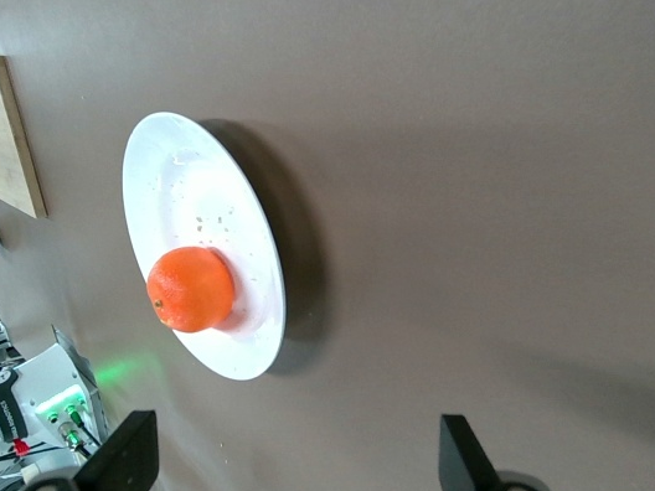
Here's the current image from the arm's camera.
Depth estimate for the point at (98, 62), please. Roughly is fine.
~48 centimetres
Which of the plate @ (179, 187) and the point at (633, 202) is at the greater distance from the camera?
the plate @ (179, 187)
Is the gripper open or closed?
The gripper is open, with its two fingers wide apart.
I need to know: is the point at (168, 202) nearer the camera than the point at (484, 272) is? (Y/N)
N
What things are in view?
An orange, a white plate, part of a wooden object, a white device with a green light, and black gripper fingers on a grey surface.
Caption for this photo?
Orange on a white plate
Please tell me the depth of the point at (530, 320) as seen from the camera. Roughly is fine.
~24 centimetres
